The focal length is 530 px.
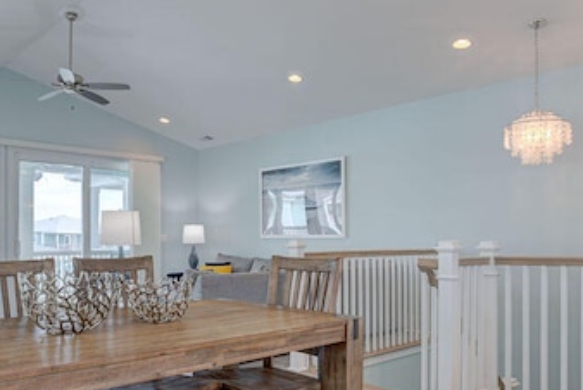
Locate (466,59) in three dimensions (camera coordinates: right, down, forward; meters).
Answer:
(1.45, -1.14, 4.99)

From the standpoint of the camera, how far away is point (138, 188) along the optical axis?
747 cm

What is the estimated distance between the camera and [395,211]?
602cm

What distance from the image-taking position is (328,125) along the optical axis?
6.66 m

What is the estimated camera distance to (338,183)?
21.2ft

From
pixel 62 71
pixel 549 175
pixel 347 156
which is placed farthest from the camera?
pixel 347 156

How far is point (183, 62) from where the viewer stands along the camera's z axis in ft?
18.3

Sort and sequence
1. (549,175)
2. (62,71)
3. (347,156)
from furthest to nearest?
(347,156)
(549,175)
(62,71)

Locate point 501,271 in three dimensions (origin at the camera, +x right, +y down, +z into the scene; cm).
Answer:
(185, 72, 513)

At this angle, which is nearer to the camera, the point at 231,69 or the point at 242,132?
the point at 231,69

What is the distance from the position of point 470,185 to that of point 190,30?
306cm

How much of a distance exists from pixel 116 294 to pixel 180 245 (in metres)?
6.14

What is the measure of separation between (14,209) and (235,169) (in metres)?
3.09

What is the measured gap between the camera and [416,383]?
499cm

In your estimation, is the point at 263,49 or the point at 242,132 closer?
the point at 263,49

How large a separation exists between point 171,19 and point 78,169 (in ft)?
10.3

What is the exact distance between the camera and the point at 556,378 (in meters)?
4.84

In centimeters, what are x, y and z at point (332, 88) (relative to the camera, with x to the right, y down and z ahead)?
(38, -109, 581)

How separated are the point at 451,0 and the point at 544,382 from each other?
269cm

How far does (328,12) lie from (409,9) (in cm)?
61

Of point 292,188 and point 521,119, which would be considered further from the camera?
point 292,188

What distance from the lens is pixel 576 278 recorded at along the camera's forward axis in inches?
195

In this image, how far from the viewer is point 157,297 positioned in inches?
79.5
